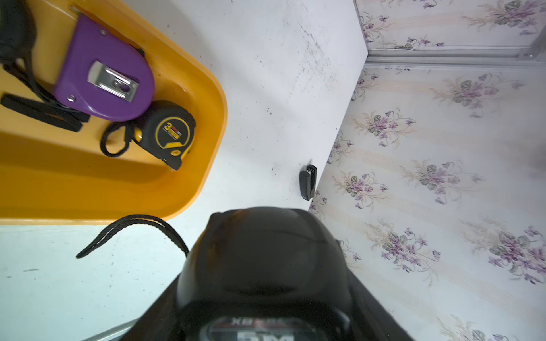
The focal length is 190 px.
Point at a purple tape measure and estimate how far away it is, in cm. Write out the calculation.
Position in the image: (103, 71)
Endpoints: (95, 115), (121, 40)
Apparent size = √((121 - 95)² + (115 - 40)²) = 79 px
Real size ≈ 6.7 cm
Distance from the camera = focal length × real size / apparent size = 190 × 6.7 / 79 = 16.1 cm
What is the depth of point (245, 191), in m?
0.400
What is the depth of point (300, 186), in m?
0.570
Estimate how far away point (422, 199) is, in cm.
56.5
